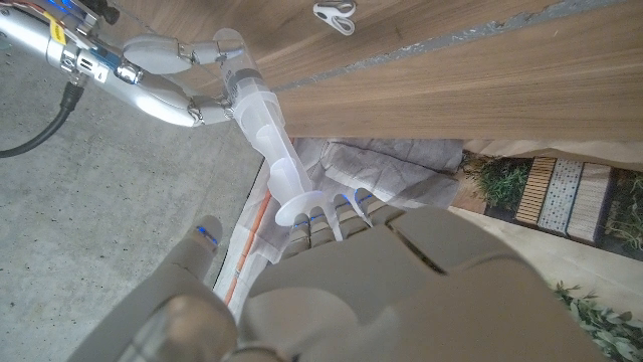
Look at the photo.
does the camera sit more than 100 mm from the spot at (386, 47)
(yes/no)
yes

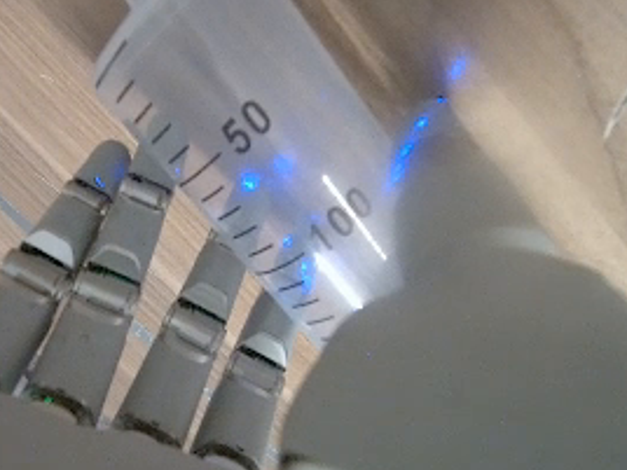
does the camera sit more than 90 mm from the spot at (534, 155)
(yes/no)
yes

